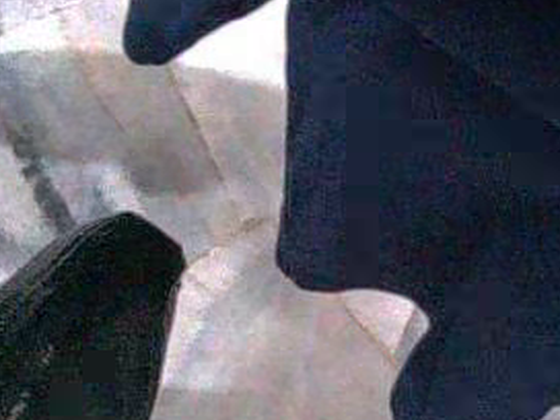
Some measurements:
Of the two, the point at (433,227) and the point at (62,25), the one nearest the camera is the point at (433,227).
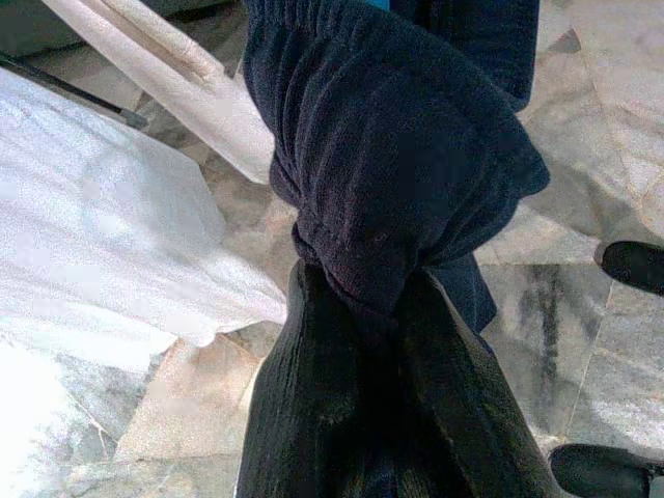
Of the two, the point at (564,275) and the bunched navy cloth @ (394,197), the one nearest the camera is the bunched navy cloth @ (394,197).
